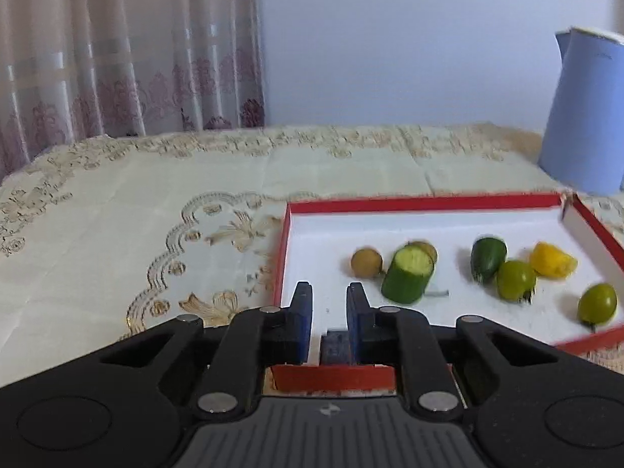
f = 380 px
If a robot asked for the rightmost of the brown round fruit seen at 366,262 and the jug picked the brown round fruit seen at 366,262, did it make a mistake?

Yes.

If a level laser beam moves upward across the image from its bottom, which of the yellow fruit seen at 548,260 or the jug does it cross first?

The yellow fruit.

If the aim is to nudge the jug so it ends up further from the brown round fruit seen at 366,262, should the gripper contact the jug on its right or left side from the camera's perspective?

Left.

